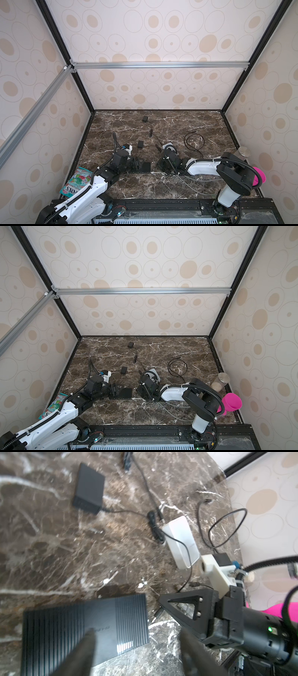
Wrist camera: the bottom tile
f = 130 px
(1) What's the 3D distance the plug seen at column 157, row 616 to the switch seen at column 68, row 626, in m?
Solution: Approx. 0.152 m.
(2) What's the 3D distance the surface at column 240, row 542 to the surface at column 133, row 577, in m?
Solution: Approx. 0.692 m.
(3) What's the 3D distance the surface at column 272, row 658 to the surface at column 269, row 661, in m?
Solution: Approx. 0.008 m.
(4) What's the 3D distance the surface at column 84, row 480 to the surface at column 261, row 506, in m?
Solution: Approx. 0.783 m.
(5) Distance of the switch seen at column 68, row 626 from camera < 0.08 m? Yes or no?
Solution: No.
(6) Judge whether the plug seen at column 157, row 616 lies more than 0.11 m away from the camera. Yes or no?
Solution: Yes.
